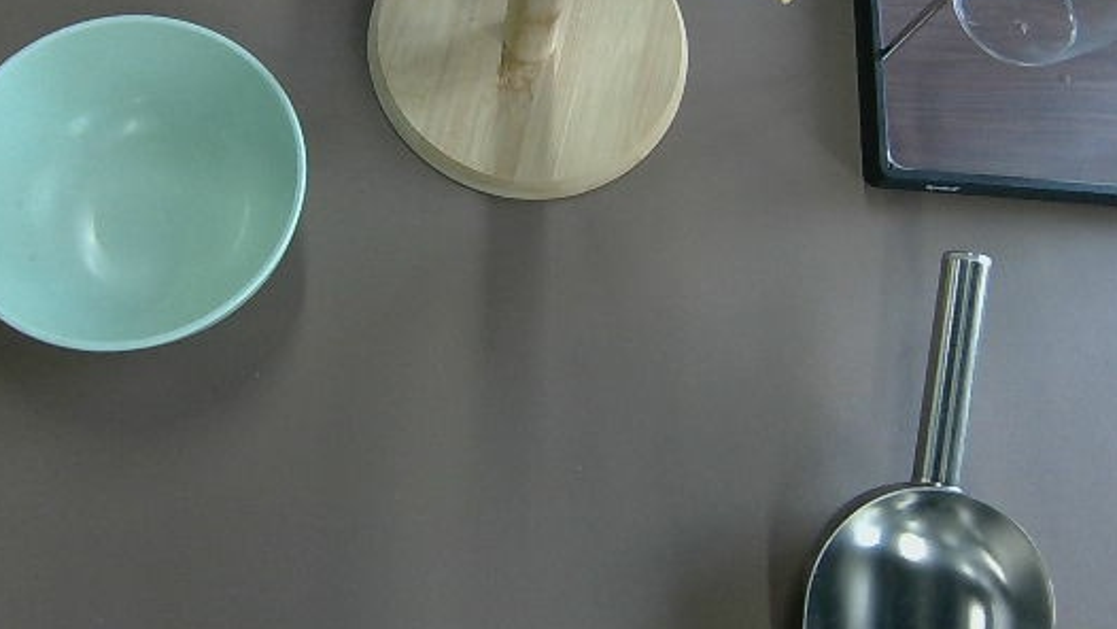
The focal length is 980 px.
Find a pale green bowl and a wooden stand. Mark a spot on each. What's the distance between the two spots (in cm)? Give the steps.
Pale green bowl: pixel (122, 177), depth ≈ 41.5 cm
Wooden stand: pixel (527, 39), depth ≈ 43.1 cm
Difference across the image ≈ 18.2 cm
Depth difference = 43.1 − 41.5 = 1.6 cm
Straight-line distance = √(difference across the image² + depth difference²) = √(18.2² + 1.6²) = 18.3 cm
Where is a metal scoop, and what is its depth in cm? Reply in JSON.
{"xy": [929, 598], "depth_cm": 37.8}
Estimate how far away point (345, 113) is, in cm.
44.8
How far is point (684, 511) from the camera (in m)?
0.412
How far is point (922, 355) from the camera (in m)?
0.443
